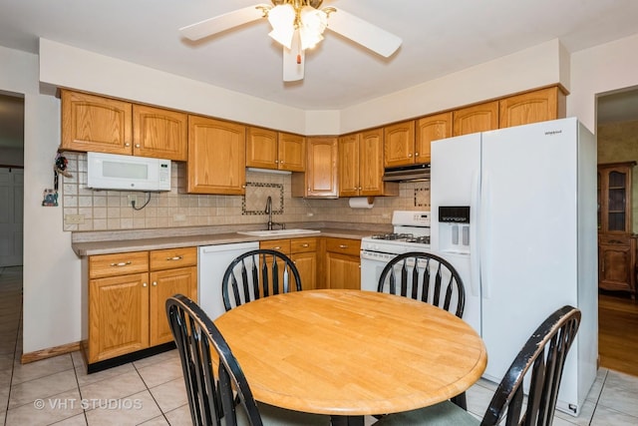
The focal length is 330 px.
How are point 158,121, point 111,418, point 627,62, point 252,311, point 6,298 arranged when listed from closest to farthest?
point 252,311, point 111,418, point 627,62, point 158,121, point 6,298

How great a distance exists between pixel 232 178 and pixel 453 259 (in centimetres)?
224

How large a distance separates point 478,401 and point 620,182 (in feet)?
14.6

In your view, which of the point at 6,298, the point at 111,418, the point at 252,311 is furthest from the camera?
the point at 6,298

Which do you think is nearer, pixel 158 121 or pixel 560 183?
pixel 560 183

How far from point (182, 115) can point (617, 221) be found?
577 cm

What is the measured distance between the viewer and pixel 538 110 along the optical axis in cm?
246

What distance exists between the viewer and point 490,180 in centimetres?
218

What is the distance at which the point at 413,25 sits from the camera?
2.14 meters

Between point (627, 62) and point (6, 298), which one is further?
point (6, 298)

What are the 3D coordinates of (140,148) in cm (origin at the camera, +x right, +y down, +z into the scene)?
(-152, -55, 280)

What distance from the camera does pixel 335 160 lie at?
4043 millimetres

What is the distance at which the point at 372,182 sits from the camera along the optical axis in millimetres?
3662

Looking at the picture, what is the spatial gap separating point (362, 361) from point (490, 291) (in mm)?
1557

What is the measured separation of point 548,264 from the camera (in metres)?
1.96

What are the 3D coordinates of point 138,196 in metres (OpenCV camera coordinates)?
(-1.69, -0.16, 3.07)

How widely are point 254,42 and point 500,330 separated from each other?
2.61 meters

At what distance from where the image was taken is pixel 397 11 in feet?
6.51

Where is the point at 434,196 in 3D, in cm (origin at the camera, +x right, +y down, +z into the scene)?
(88, -13, 250)

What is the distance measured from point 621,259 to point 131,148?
611 cm

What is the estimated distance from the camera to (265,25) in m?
2.18

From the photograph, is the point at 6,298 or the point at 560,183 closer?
the point at 560,183

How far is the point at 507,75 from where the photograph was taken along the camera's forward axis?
257cm
